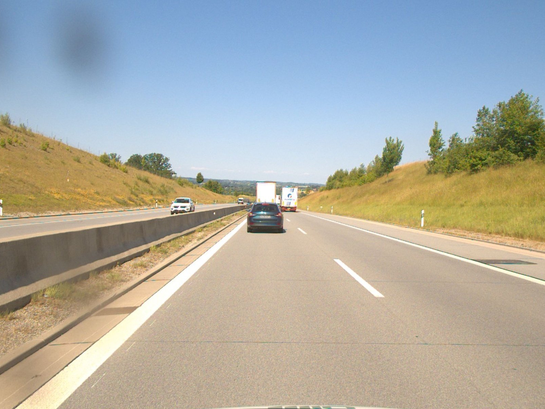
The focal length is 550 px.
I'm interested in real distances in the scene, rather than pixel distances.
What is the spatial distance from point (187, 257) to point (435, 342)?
1025 cm

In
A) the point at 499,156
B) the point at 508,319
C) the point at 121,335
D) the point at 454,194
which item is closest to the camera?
the point at 121,335

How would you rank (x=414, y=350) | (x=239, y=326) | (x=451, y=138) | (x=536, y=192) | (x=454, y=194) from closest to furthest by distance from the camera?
(x=414, y=350), (x=239, y=326), (x=536, y=192), (x=454, y=194), (x=451, y=138)

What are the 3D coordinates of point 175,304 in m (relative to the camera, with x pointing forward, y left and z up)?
(8.13, 1.43, -1.40)

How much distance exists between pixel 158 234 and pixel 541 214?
17.2m

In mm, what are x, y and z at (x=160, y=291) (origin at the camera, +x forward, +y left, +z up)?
(9306, 1892, -1389)

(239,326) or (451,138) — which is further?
(451,138)

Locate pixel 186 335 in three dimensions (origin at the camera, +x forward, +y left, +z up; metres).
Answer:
(6.36, 0.99, -1.44)

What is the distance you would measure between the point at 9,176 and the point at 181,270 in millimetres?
43919

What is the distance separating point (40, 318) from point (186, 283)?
11.4 feet

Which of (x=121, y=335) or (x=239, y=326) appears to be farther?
(x=239, y=326)

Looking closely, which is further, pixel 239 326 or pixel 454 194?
pixel 454 194

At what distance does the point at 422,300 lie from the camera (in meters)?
8.75

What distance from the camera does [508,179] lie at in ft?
121

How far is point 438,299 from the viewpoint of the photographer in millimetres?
8884

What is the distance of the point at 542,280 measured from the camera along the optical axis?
11233mm

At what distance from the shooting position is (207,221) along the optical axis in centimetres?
3129

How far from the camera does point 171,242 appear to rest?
1873cm

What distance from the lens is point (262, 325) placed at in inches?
271

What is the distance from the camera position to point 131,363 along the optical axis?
17.4 ft

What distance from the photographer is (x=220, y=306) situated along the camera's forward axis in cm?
807

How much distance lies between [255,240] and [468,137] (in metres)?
42.9

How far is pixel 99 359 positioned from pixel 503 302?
20.4 feet
